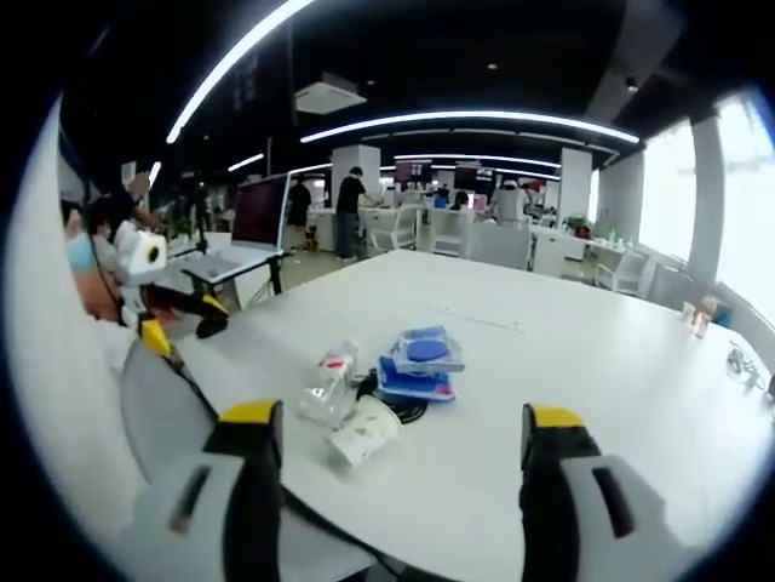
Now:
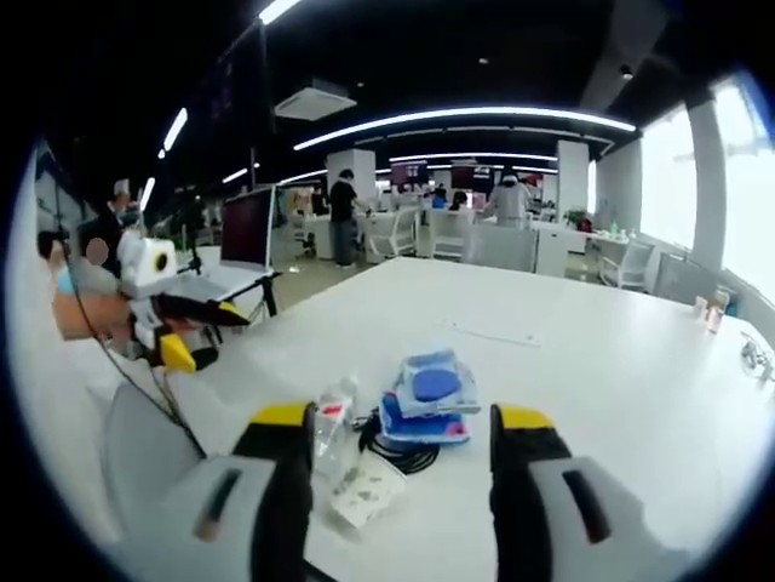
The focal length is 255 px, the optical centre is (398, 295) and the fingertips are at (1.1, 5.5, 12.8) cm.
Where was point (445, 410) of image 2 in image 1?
[434, 366]
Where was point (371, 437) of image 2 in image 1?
[367, 391]
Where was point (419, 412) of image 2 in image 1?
[412, 369]
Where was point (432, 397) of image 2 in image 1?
[424, 358]
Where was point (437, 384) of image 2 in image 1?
[428, 350]
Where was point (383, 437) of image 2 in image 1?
[378, 390]
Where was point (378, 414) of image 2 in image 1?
[375, 372]
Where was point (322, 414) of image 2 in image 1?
[326, 367]
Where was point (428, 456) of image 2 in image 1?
[417, 410]
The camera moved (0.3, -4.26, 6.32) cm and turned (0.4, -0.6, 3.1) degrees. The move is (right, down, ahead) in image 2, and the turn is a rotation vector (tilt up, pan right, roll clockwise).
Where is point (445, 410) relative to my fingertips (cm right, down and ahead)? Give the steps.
Same point in image 1: (434, 366)
Lens distortion: too large to triangulate
Estimated depth ≈ 29.1 cm
Right of the camera ≈ 5.9 cm
Down from the camera ≈ 14.5 cm
Offset = (right, down, depth) − fingertips = (5.9, 14.5, 29.1) − (1.1, 5.5, 12.8) = (4.8, 9.0, 16.3) cm
Would the fingertips close on that exact spot? no
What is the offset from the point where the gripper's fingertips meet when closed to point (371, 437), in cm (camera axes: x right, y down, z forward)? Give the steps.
Same point in image 1: (367, 391)
Lens distortion: too large to triangulate
Estimated depth ≈ 32.4 cm
Right of the camera ≈ -3.9 cm
Down from the camera ≈ 20.4 cm
Offset = (right, down, depth) − fingertips = (-3.9, 20.4, 32.4) − (1.1, 5.5, 12.8) = (-5.0, 14.9, 19.6) cm
Would the fingertips close on that exact spot? no
